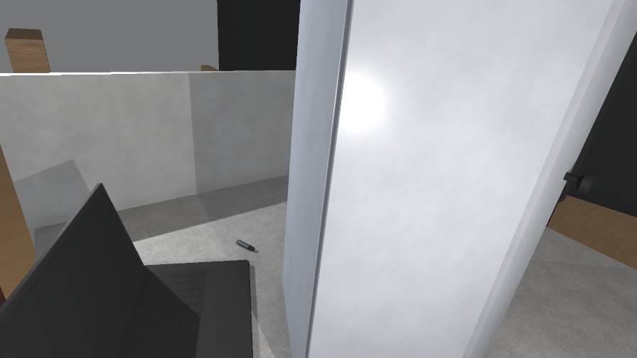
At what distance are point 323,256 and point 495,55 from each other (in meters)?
0.241

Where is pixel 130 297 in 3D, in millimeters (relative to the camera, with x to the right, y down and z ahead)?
(-328, 206, 598)

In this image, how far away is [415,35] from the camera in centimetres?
26.7

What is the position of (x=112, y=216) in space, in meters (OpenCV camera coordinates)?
(-0.359, 0.065, 0.598)

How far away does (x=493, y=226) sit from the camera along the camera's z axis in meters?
0.375

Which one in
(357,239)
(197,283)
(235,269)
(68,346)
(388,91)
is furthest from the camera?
(235,269)

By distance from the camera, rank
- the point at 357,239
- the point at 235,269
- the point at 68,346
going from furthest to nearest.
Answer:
1. the point at 235,269
2. the point at 68,346
3. the point at 357,239

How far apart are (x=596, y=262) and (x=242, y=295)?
0.867 metres

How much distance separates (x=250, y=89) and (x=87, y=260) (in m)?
0.585

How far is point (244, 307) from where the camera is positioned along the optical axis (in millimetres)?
607

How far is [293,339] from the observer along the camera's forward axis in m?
0.521

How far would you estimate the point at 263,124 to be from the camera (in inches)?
39.44

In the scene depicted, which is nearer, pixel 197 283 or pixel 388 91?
pixel 388 91

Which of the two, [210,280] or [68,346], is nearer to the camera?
[68,346]

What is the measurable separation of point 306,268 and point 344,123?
207 millimetres

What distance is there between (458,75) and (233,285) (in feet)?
1.778

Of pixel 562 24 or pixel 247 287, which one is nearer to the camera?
pixel 562 24

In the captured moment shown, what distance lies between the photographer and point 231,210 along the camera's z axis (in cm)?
90.7

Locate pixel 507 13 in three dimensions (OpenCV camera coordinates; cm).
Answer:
(15.0, -13.2, 27.2)

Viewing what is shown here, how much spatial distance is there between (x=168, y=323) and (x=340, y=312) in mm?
330

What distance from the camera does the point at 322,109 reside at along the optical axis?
334mm

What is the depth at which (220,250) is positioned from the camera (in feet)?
2.489

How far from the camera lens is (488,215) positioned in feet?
1.202
